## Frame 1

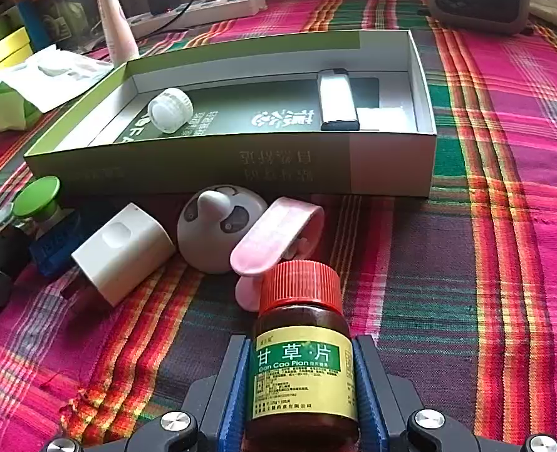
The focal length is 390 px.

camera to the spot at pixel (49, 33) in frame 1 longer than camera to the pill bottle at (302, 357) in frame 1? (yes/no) yes
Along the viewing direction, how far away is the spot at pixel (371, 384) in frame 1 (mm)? 90
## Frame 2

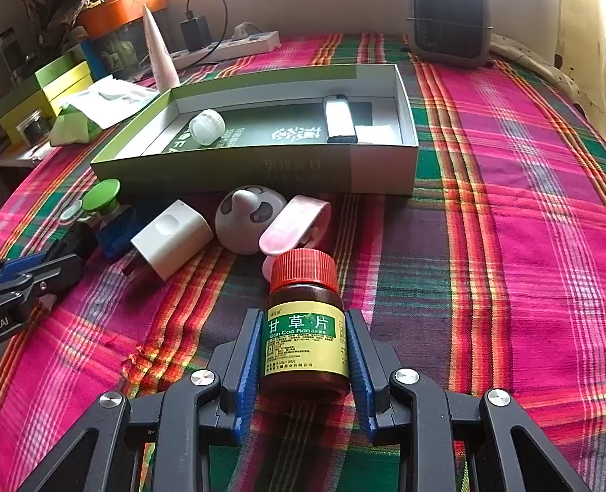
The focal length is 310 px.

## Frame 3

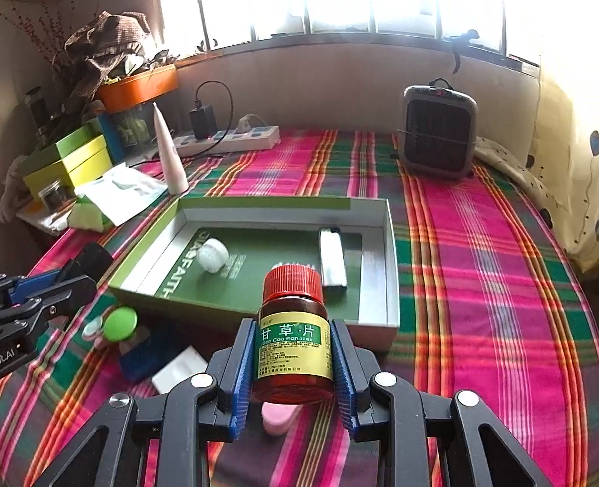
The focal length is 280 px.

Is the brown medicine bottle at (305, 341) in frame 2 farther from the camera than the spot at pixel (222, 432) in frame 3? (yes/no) yes
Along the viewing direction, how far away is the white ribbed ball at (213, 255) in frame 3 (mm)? 245
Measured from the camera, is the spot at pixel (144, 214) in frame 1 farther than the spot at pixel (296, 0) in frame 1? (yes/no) no
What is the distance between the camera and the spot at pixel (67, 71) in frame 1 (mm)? 395
